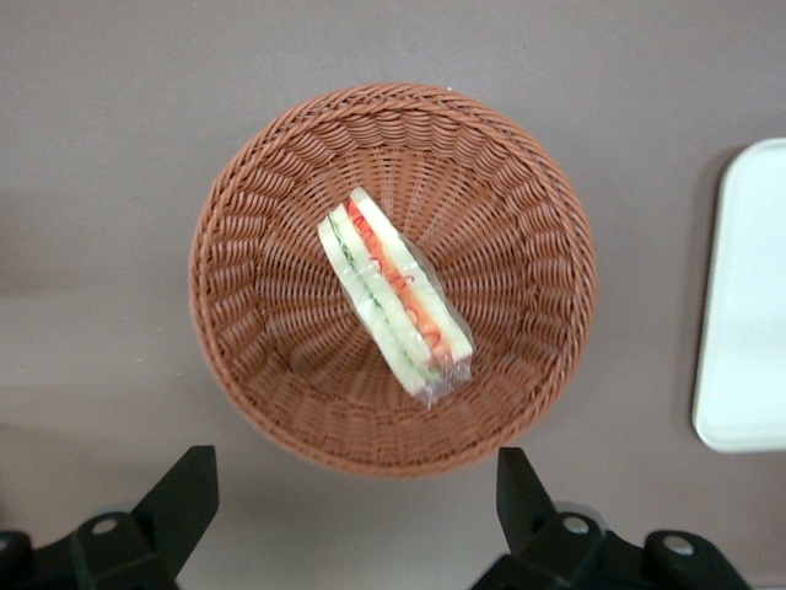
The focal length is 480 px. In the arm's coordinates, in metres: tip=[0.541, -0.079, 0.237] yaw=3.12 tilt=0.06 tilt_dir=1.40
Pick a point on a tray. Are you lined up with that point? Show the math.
Tray: at (743, 307)
Going straight down, the gripper lands at: (376, 341)
Error right in the image ≈ 0.306 m
Error up in the image ≈ -0.008 m, ignoring height (the point only appears above the landing spot because of the viewpoint)
Image right, in the arm's axes = (cos(yaw), sin(yaw)) = (cos(3.12), sin(3.12)) = (-1.000, 0.022)
Image up, in the arm's axes = (-sin(yaw), cos(yaw)) = (-0.022, -1.000)
Move = error right × image right + error up × image up = 0.306 × (-1.000, 0.022) + (-0.008) × (-0.022, -1.000) = (-0.306, 0.015) m
Target = tip + move = (0.541, -0.079) + (-0.306, 0.015) = (0.235, -0.064) m
Length of the move = √((-0.306)² + 0.015²) = 0.306 m
Lined up (within 0.02 m)? 0.306 ≥ 0.02, so no
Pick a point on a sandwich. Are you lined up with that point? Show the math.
Sandwich: at (393, 307)
Going straight down, the gripper lands at: (376, 341)
Error right in the image ≈ 0.011 m
Error up in the image ≈ 0.019 m
Image right, in the arm's axes = (cos(yaw), sin(yaw)) = (cos(3.12), sin(3.12)) = (-1.000, 0.022)
Image up, in the arm's axes = (-sin(yaw), cos(yaw)) = (-0.022, -1.000)
Move = error right × image right + error up × image up = 0.011 × (-1.000, 0.022) + 0.019 × (-0.022, -1.000) = (-0.011, -0.019) m
Target = tip + move = (0.541, -0.079) + (-0.011, -0.019) = (0.530, -0.098) m
Length of the move = √((-0.011)² + (-0.019)²) = 0.022 m
Lined up (within 0.02 m)? 0.022 ≥ 0.02, so no
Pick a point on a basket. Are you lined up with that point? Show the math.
Basket: at (258, 320)
Going straight down, the gripper lands at: (376, 341)
Error right in the image ≈ -0.101 m
Error up in the image ≈ -0.012 m, ignoring height (the point only appears above the landing spot because of the viewpoint)
Image right, in the arm's axes = (cos(yaw), sin(yaw)) = (cos(3.12), sin(3.12)) = (-1.000, 0.022)
Image up, in the arm's axes = (-sin(yaw), cos(yaw)) = (-0.022, -1.000)
Move = error right × image right + error up × image up = -0.101 × (-1.000, 0.022) + (-0.012) × (-0.022, -1.000) = (0.101, 0.010) m
Target = tip + move = (0.541, -0.079) + (0.101, 0.010) = (0.642, -0.069) m
Length of the move = √(0.101² + 0.010²) = 0.101 m
Lined up (within 0.02 m)? 0.101 ≥ 0.02, so no
